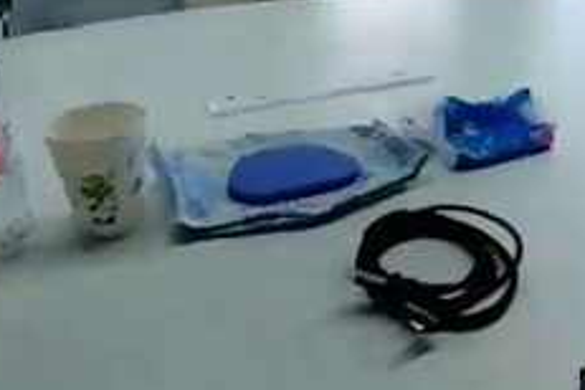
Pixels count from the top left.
Q: Which side of the photo is the cup on, right or left?
A: left
Q: To bring the cup to the middle of the view, should the image content be dragged left or right?
A: right
